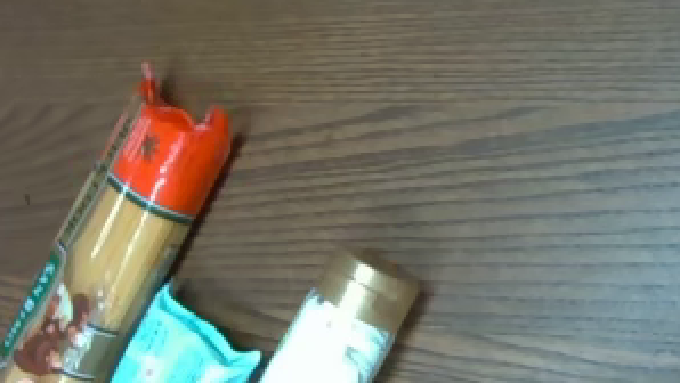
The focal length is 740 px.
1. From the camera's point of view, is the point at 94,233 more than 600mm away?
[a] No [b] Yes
a
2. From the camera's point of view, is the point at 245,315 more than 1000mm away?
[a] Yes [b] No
b
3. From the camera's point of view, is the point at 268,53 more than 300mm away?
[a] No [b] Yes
b
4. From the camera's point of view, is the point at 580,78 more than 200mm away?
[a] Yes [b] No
a
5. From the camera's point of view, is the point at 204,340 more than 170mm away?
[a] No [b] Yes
b
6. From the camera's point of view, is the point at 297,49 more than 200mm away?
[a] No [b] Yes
b
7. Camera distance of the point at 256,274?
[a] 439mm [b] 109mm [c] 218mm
a
